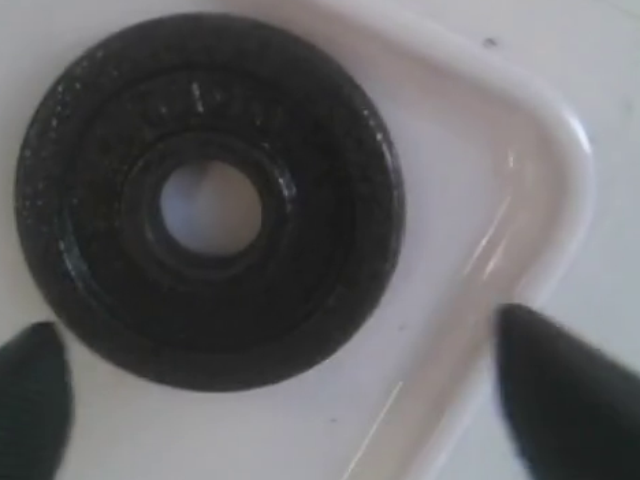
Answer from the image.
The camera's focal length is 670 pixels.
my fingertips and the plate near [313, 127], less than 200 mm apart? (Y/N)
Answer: Y.
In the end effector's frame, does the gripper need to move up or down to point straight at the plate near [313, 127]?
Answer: Up.
